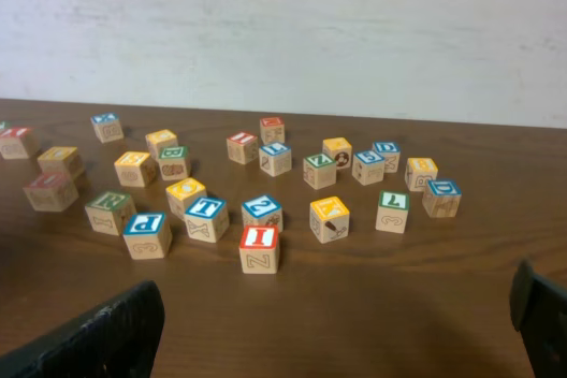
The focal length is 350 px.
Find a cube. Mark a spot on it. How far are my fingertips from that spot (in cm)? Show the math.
Where the fingertips would meet: at (332, 311), depth ≈ 9.5 cm
Cube: at (330, 215), depth ≈ 32.9 cm
Forward = object depth − fingertip depth = 32.9 − 9.5 = 23.4 cm
Right of the fingertips ≈ -0.2 cm
Down from the fingertips ≈ -0.5 cm
Distance = √(forward² + right² + down²) = √(23.4² + (-0.2)² + (-0.5)²) = 23.4 cm
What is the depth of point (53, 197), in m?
0.352
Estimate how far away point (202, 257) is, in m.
0.319
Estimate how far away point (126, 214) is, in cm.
34.1
